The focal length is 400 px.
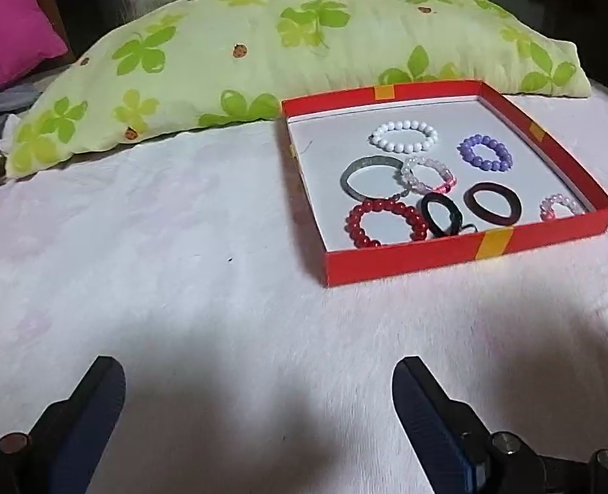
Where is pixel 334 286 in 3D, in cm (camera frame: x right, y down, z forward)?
(2.1, 2.7, 27.5)

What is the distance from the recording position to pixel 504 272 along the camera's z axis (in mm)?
268

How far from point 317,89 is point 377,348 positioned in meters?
0.338

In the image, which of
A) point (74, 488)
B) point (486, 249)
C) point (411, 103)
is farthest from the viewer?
point (411, 103)

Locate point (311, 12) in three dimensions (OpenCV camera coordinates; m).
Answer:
(0.019, -0.314, 0.472)

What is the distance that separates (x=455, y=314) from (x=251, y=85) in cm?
35.0

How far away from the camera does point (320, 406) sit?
8.47 inches

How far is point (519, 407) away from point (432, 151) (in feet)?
0.849

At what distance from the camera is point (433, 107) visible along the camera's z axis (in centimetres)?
44.9

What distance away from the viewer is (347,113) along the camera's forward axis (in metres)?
0.452

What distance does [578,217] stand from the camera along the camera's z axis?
0.864 feet

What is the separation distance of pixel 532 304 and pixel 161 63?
0.478 m

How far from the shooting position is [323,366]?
0.234 meters

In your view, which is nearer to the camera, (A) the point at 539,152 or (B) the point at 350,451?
(B) the point at 350,451

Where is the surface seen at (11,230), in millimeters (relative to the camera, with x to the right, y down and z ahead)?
(-338, -21, 376)

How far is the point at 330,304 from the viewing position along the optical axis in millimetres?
267

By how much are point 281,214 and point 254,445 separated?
0.198 meters

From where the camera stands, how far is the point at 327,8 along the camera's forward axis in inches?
18.61

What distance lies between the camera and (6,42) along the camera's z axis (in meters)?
0.527

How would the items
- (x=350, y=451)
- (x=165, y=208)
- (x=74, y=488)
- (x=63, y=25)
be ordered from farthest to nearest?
(x=63, y=25) → (x=165, y=208) → (x=350, y=451) → (x=74, y=488)

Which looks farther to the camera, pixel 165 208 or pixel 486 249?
pixel 165 208

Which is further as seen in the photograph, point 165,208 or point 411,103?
point 411,103

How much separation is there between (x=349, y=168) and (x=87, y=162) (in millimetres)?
346
